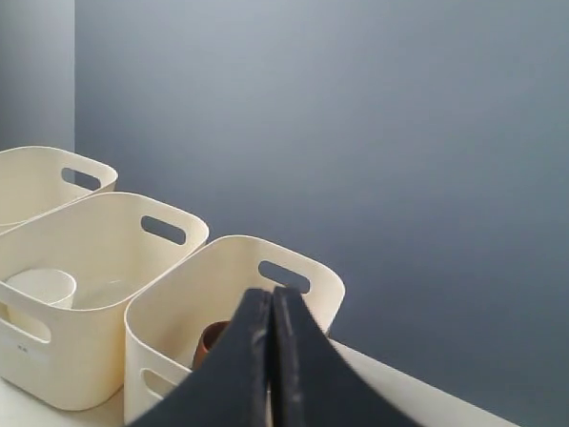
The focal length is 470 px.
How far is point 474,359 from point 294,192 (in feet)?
1.514

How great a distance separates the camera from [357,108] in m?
0.826

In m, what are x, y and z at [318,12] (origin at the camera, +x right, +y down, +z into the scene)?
(0.059, -0.344, 0.797)

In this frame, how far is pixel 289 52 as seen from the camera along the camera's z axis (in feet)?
2.770

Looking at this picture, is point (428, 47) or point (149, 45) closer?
point (428, 47)

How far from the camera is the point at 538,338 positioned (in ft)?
2.740

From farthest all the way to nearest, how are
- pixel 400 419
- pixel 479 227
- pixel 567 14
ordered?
pixel 479 227
pixel 567 14
pixel 400 419

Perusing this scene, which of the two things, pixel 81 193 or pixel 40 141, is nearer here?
pixel 81 193

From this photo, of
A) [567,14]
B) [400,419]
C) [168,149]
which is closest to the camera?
[400,419]

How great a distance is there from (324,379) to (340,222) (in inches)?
33.44

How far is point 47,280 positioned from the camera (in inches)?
22.31

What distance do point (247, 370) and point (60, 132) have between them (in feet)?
4.216

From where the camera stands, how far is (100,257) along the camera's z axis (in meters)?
0.670

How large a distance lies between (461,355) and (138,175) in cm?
80.0

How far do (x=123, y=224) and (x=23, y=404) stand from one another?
25.6 centimetres

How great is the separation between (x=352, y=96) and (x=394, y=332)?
1.553 ft

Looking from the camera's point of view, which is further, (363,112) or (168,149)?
(168,149)

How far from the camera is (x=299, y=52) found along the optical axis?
83.6 centimetres

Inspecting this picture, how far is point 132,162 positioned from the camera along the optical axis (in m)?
1.115

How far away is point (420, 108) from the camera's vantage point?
783 mm

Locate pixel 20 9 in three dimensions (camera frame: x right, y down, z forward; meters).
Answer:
(-0.637, -0.494, 1.113)

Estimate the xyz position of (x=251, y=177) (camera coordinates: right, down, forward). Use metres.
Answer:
(-0.070, -0.075, 0.980)

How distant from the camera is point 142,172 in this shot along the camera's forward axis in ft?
3.653
